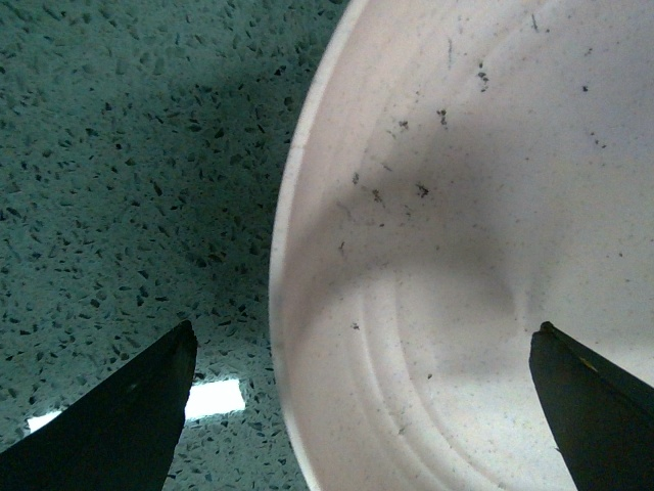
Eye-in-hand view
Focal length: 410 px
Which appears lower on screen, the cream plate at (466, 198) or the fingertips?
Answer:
the fingertips
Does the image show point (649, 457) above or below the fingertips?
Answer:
below
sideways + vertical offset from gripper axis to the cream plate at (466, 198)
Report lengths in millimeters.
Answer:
right: 28, then up: 28
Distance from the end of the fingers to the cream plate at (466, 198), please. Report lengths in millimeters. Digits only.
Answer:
45
